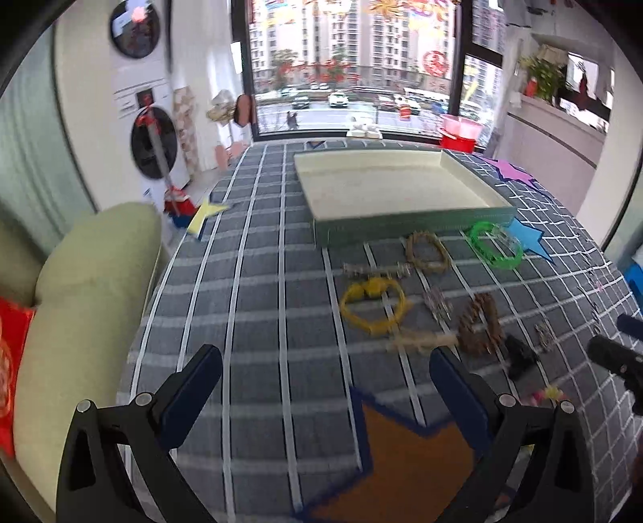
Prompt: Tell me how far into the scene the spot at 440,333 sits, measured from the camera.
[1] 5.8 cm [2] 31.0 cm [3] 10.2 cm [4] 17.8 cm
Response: [4] 17.8 cm

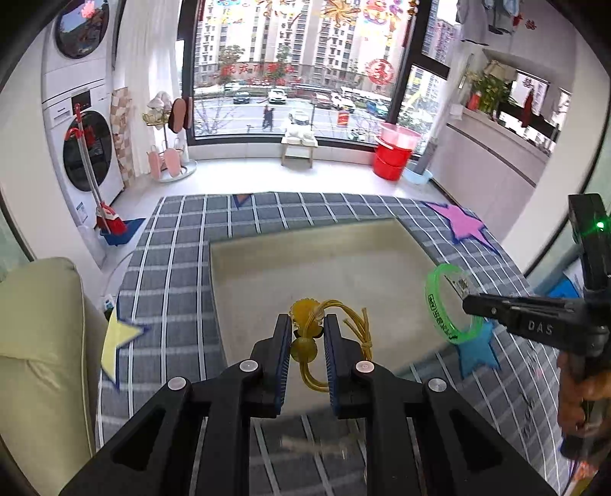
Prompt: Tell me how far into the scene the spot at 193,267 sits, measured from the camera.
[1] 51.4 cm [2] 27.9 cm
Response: [2] 27.9 cm

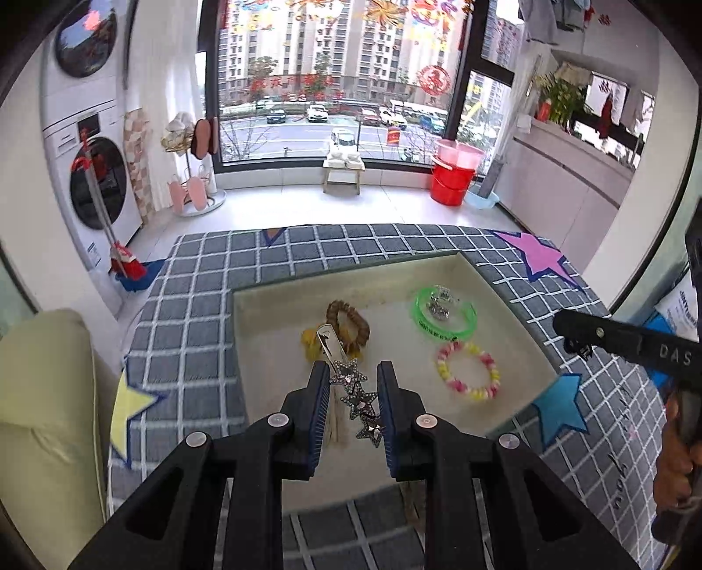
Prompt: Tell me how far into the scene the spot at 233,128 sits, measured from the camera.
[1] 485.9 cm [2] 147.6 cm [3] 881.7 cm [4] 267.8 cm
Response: [2] 147.6 cm

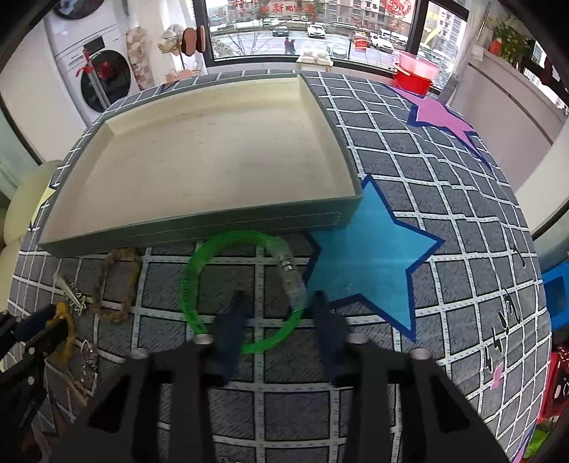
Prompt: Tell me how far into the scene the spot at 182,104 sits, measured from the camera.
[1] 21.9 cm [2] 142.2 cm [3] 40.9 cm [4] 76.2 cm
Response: [1] 21.9 cm

